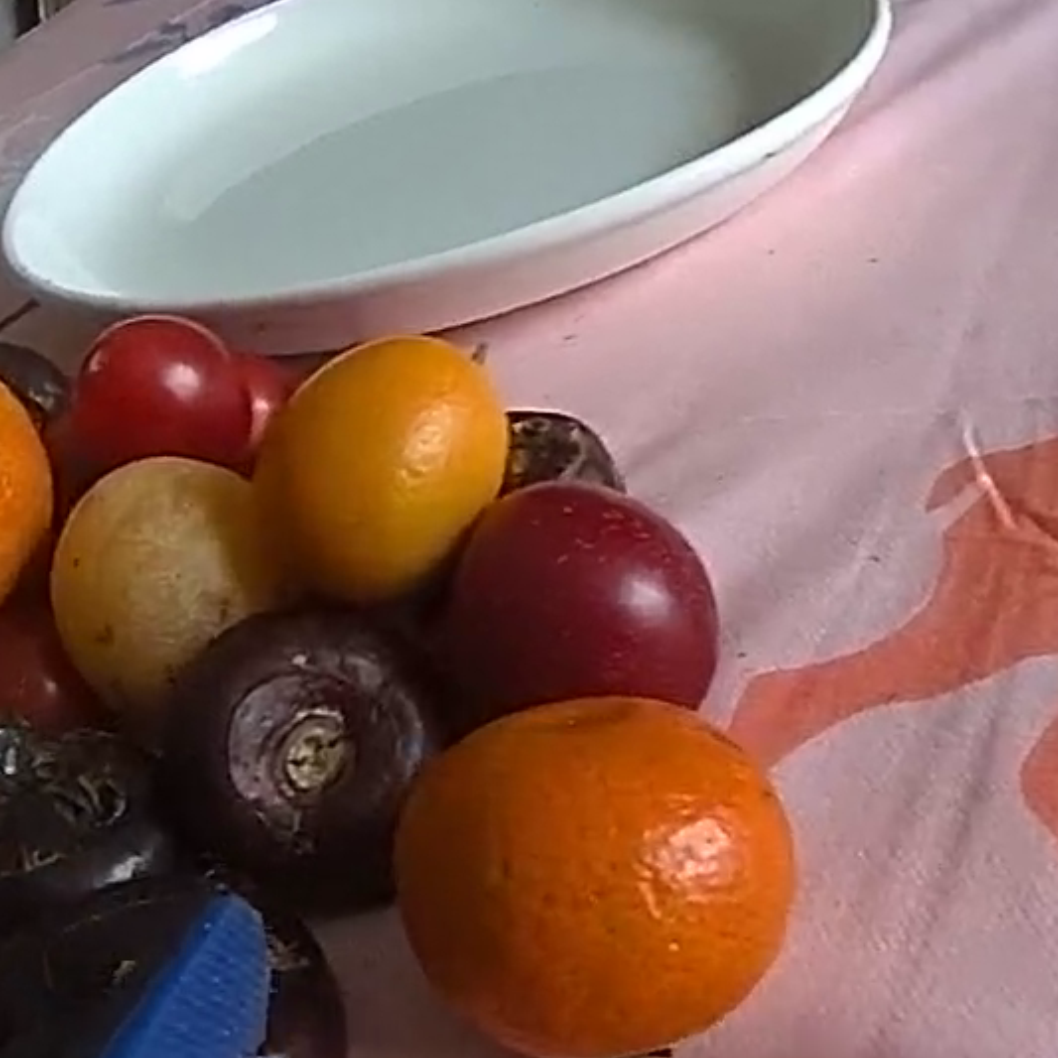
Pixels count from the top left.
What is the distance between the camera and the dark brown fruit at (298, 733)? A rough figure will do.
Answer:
roughly 6 inches
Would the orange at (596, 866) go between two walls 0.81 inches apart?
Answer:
no
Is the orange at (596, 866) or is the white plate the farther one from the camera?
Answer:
the white plate
